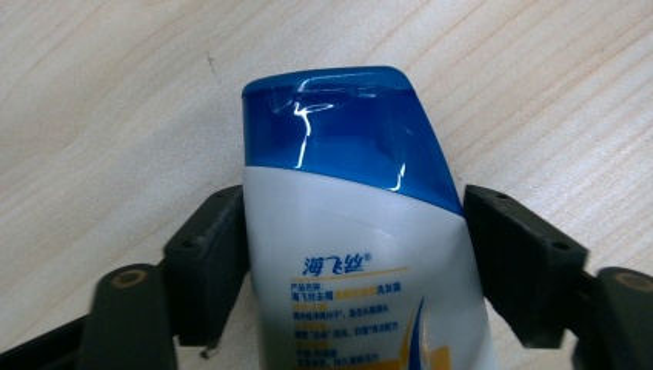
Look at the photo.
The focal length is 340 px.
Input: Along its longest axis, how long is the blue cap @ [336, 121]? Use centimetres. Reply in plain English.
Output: The object referred to as the blue cap @ [336, 121] is roughly 4.5 cm long.
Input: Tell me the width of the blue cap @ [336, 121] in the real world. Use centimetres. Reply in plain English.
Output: To grasp the blue cap @ [336, 121], the gripper must open about 2.6 cm.
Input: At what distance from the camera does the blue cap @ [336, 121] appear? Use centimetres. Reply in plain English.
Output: The blue cap @ [336, 121] lies at roughly 7.3 cm from the camera.
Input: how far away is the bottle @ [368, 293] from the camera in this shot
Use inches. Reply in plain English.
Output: Along the camera's viewing axis, the bottle @ [368, 293] is 2.8 in out.
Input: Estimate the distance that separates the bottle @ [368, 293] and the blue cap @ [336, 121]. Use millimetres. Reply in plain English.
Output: The real-world distance between the bottle @ [368, 293] and the blue cap @ [336, 121] is approximately 37 mm.
